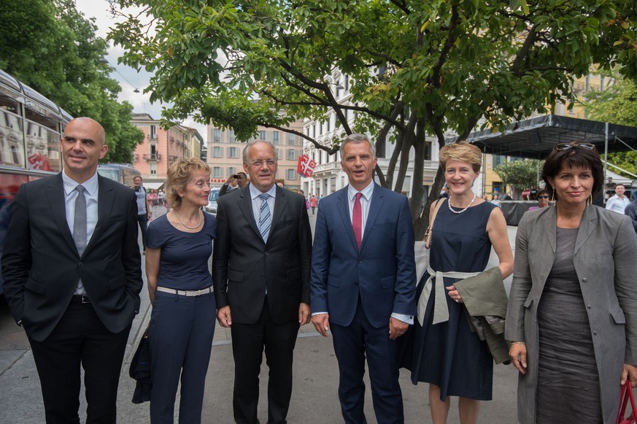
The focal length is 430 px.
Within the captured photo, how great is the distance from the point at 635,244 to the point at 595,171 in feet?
1.32

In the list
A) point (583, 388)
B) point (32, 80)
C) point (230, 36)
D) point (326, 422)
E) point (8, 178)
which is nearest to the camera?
point (583, 388)

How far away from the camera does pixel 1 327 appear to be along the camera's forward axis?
5453 millimetres

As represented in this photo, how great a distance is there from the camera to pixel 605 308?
207 cm

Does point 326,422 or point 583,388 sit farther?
point 326,422

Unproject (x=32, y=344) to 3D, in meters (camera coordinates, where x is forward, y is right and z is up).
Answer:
(2.29, -1.54, -0.72)

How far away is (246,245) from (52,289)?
1.14m

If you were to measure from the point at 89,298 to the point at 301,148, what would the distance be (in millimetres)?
73385

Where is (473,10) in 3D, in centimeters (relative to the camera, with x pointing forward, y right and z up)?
(407, 149, 192)

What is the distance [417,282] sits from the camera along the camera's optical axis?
2.86 meters

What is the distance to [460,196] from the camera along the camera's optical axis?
8.94 feet

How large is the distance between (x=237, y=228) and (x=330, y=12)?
12.3 feet

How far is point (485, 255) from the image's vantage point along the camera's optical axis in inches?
104

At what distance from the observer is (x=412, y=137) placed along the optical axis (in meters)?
6.81

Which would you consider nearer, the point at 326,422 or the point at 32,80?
the point at 326,422

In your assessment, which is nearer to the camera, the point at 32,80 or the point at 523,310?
the point at 523,310

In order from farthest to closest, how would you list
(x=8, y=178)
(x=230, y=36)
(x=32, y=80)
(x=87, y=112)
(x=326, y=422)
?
1. (x=87, y=112)
2. (x=32, y=80)
3. (x=8, y=178)
4. (x=230, y=36)
5. (x=326, y=422)

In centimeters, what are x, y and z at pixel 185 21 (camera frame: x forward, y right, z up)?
(435, -136, 195)

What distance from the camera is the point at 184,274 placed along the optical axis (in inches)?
106

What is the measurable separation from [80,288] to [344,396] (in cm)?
178

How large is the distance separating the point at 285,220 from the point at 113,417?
1583mm

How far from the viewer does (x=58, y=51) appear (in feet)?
61.3

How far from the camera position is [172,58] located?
14.8 feet
